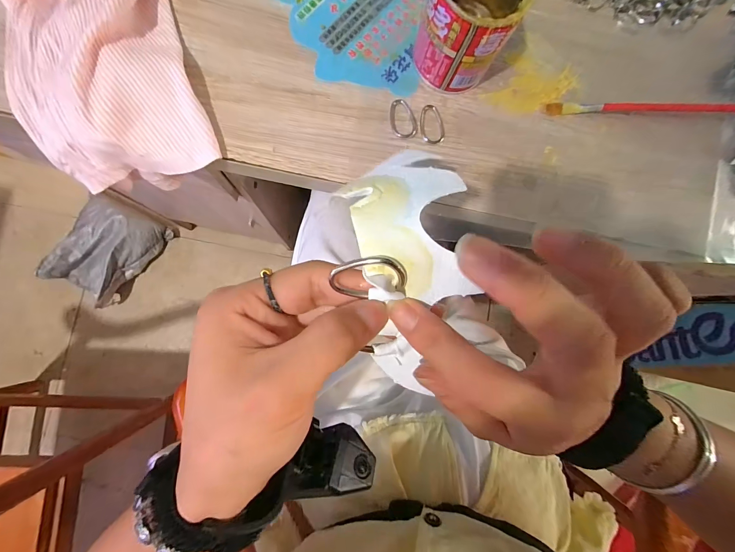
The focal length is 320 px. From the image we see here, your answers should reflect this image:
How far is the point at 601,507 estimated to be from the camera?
0.332 meters

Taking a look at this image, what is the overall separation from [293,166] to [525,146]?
199 millimetres

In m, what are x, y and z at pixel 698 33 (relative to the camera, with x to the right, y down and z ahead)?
(0.303, -0.222, 0.296)

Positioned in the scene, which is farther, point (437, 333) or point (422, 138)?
point (422, 138)

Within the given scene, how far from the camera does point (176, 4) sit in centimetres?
25.4

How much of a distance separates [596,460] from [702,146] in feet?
0.920

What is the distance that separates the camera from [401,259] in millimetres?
120

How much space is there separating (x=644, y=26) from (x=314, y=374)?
16.63 inches

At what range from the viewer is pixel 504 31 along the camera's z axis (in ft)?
0.714

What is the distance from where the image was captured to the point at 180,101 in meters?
0.235

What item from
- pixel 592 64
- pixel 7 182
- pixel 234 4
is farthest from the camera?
pixel 7 182

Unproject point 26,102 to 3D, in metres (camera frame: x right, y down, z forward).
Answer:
(-0.236, -0.120, 0.224)

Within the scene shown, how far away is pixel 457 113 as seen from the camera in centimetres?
27.6

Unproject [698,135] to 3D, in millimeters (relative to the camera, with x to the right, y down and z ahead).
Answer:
(285, -121, 278)

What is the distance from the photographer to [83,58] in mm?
213

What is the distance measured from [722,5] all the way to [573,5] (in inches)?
5.78

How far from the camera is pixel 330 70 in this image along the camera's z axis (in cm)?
26.6

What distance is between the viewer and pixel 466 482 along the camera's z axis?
31.0cm

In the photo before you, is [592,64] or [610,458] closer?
[610,458]

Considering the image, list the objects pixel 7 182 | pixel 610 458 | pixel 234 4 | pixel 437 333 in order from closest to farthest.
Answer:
1. pixel 437 333
2. pixel 610 458
3. pixel 234 4
4. pixel 7 182

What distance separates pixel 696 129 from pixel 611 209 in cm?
9.2

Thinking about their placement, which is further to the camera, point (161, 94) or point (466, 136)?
point (466, 136)

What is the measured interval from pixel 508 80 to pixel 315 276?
0.272m
